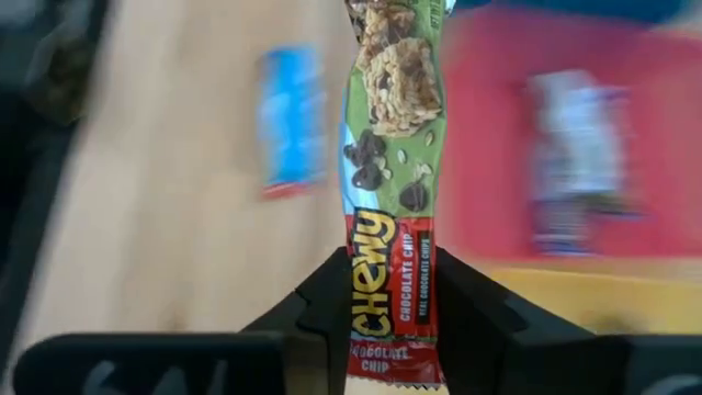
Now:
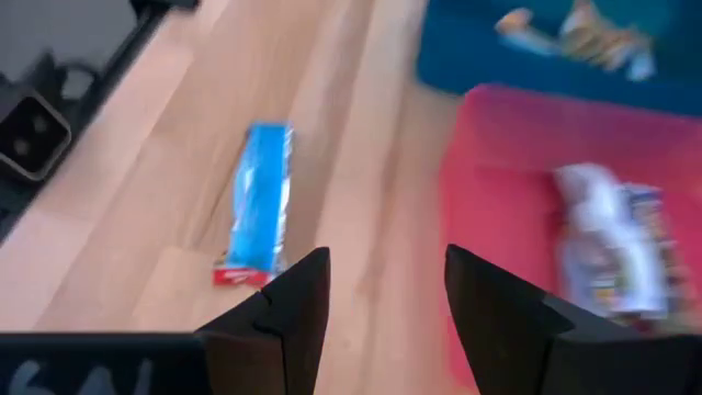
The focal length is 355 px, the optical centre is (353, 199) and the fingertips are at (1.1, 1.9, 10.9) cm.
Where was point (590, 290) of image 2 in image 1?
[548, 178]
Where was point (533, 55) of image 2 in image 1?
out of view
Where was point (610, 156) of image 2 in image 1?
[586, 60]
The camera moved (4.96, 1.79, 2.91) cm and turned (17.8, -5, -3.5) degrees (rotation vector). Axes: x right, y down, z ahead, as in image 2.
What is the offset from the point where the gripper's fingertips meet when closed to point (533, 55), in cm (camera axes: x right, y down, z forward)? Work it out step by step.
In image 1: out of view, so can't triangulate
Depth by eye: about 25.8 cm
Right of the camera: about 13.2 cm
Down from the camera: about -10.6 cm
From the fingertips = (right, down, depth) - fingertips = (13.2, -10.6, 25.8) - (1.1, 1.9, 10.9) = (12.1, -12.5, 14.9) cm
Between the fingers? no
